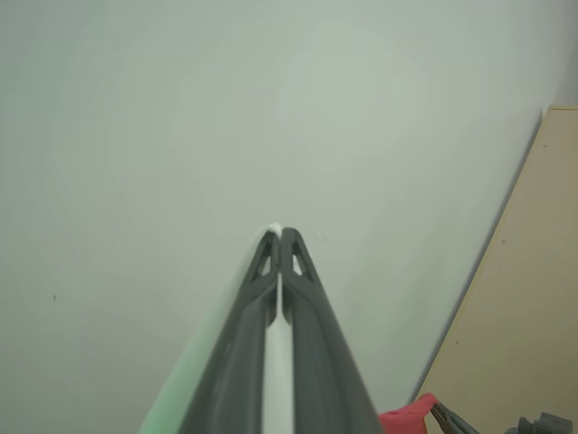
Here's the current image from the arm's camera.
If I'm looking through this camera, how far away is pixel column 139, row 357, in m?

0.510 m

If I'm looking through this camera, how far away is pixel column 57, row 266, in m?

0.406 m

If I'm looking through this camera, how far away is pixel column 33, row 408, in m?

0.406 m

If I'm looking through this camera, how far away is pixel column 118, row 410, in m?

0.497 m

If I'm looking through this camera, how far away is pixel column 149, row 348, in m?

0.517 m

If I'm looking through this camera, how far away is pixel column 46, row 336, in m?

0.409 m

